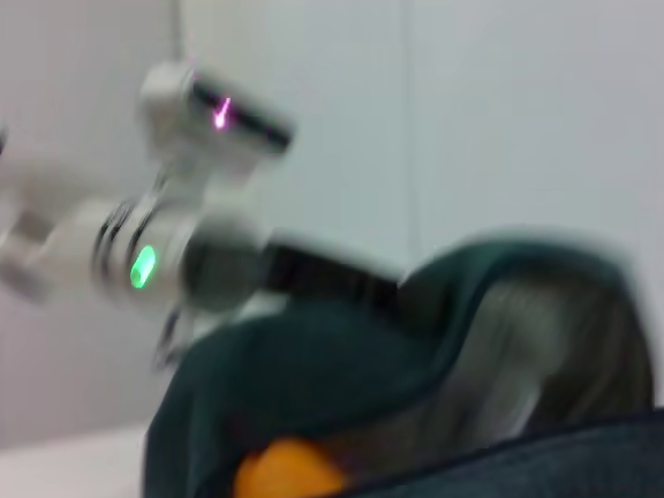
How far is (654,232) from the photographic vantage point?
526 millimetres

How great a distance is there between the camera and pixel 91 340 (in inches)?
55.89

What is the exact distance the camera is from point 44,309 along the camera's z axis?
54.26 inches

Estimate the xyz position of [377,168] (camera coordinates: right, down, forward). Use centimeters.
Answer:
(5.4, -9.6, 83.0)

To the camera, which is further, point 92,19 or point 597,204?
point 92,19

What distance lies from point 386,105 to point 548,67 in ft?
0.788

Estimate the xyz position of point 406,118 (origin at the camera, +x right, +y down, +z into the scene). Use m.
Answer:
(0.083, -0.146, 0.773)

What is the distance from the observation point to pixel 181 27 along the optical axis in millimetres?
1388

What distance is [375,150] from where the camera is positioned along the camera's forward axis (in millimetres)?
832

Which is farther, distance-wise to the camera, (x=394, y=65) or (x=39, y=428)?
(x=39, y=428)

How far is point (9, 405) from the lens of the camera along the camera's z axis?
1391 millimetres

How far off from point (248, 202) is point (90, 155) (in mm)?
387

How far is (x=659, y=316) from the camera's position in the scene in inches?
20.77

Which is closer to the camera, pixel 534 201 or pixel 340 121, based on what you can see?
pixel 534 201

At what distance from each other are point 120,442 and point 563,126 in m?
0.519

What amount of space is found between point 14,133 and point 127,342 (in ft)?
1.505

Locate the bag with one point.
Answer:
(353, 371)

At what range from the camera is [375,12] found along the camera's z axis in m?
0.802
